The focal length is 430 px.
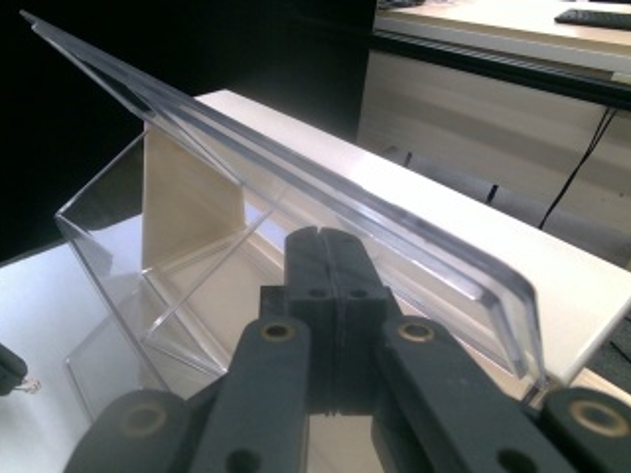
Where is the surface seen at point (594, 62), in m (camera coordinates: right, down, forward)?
(0.764, -0.481, 1.237)

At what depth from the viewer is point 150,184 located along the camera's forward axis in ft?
0.973

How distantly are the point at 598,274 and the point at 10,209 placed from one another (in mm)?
944

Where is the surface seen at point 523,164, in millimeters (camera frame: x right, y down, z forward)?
(694, -242, 1494)

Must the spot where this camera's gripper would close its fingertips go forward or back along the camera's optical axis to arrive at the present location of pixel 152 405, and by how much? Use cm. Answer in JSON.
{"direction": "back", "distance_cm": 5.9}

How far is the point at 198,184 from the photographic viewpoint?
1.059 feet

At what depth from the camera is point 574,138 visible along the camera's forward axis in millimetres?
1343

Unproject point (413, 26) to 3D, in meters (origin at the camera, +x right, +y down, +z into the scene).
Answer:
(0.346, -0.753, 1.561)

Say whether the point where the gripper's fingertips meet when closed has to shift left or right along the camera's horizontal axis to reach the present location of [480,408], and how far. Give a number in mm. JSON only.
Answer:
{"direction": "right", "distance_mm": 21}

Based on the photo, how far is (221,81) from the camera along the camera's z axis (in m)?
1.030

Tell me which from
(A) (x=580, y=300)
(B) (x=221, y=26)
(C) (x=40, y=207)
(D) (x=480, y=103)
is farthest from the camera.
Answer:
(D) (x=480, y=103)

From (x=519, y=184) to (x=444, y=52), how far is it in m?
0.670

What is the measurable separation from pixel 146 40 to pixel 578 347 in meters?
0.935

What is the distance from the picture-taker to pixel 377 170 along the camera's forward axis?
211mm

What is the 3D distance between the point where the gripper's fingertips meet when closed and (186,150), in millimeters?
220

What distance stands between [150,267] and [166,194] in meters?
0.064

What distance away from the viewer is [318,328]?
83mm

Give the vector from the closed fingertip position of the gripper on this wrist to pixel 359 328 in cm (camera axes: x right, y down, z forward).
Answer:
(0.9, 1.1, -2.9)

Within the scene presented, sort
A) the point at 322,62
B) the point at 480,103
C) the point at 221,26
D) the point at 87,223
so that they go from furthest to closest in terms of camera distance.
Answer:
the point at 480,103
the point at 322,62
the point at 221,26
the point at 87,223

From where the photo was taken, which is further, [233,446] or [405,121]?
[405,121]

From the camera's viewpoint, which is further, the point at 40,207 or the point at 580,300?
the point at 40,207

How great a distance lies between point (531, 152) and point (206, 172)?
1401 millimetres

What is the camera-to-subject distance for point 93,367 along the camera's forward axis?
1.078 ft

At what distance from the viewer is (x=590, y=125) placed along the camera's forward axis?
130.0cm

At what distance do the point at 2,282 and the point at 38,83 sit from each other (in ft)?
1.400

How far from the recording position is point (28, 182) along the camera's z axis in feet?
2.606

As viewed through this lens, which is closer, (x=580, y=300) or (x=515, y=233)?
(x=580, y=300)
